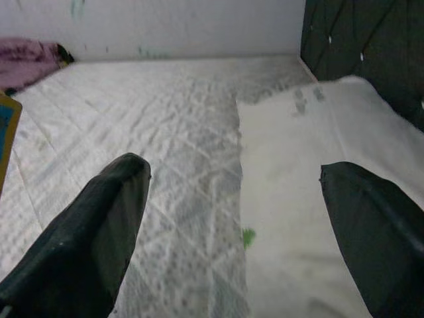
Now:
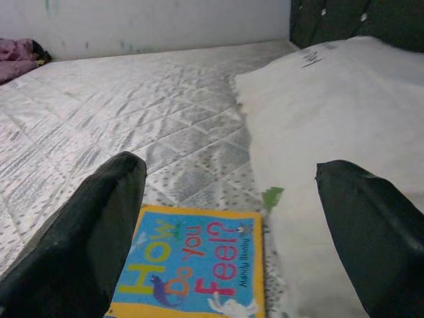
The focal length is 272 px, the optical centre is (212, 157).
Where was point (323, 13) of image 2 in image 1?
[329, 40]
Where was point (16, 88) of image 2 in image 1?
[42, 92]
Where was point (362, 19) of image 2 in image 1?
[360, 57]
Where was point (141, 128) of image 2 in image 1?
[151, 148]
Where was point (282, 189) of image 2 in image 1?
[255, 233]
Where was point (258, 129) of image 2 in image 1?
[247, 169]
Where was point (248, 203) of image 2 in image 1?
[235, 232]
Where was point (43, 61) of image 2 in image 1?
[66, 63]
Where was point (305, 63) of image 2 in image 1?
[295, 111]
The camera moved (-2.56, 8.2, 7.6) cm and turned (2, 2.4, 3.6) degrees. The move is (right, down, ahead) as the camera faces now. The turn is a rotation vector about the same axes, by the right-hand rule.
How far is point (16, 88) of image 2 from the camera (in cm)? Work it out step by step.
Same point in image 1: (42, 92)
Lens distortion: small
With the camera's turn undone = (42, 92) rotated by (-2, -2.4, -3.6) degrees = (23, 112)
Shift in y = 112 − 88 = 24 px
Pixels from centre = 112 − 157 = -45 px
Depth = (focal length × move down − pixels from centre × move ahead) ÷ shift = (272 × 8.2 − (-45) × 7.6) ÷ 24 = (2230.4 − (-342)) ÷ 24 = 2572.4 ÷ 24 = 107.2 cm
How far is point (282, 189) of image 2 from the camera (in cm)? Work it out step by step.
Same point in image 1: (255, 233)
Lens distortion: small
With the camera's turn undone = (255, 233) rotated by (-2, -2.4, -3.6) degrees = (249, 240)
Shift in y = 240 − 189 = 51 px
Pixels from centre = 240 − 157 = 83 px
Depth = (focal length × move down − pixels from centre × move ahead) ÷ shift = (272 × 8.2 − 83 × 7.6) ÷ 51 = (2230.4 − 630.8) ÷ 51 = 1599.6 ÷ 51 = 31.4 cm
